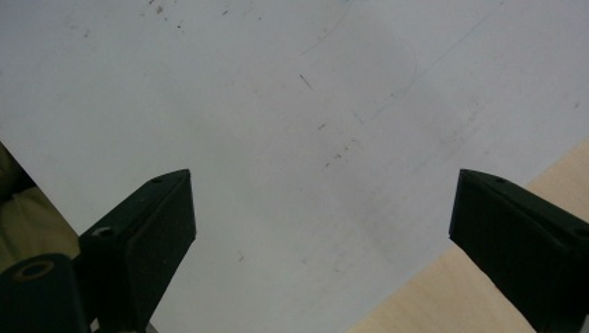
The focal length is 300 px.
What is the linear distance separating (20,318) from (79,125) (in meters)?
0.27

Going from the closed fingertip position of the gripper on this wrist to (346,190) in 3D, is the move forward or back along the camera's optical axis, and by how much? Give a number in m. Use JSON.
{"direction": "forward", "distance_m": 0.137}

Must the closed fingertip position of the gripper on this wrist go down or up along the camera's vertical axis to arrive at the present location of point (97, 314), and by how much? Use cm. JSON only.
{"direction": "down", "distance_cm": 2.5}

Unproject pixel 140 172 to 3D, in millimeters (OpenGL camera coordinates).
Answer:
(-132, -6, -259)

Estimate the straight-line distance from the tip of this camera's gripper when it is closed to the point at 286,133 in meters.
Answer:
0.14

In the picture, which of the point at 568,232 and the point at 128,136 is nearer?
the point at 568,232

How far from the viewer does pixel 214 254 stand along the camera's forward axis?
25.6 centimetres

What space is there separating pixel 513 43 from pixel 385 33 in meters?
0.10

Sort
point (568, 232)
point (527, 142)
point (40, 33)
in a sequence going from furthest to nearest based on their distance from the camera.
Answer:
1. point (40, 33)
2. point (527, 142)
3. point (568, 232)

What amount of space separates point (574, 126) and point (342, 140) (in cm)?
18.5

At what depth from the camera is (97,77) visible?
0.26m

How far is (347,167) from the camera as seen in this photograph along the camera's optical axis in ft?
0.82

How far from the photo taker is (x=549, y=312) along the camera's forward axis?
0.06 metres

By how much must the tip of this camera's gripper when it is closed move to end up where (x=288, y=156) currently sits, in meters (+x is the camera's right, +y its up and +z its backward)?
(-0.014, 0.015, -0.139)

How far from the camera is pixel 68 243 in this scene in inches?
15.35

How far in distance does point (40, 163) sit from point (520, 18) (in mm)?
423

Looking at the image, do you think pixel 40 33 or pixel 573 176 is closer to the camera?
pixel 573 176

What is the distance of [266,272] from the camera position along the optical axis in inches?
9.99

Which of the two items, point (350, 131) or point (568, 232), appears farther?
point (350, 131)

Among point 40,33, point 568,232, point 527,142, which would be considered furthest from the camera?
point 40,33

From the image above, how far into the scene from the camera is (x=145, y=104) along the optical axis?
0.26 metres

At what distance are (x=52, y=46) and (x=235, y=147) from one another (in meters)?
0.19

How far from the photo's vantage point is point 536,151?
242 millimetres

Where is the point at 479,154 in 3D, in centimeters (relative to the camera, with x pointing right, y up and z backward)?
(15.1, 0.9, -24.4)

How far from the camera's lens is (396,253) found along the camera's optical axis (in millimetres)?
248

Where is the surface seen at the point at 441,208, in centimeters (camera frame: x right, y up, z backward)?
(12.0, -3.5, -24.6)

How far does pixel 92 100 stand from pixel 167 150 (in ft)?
0.27
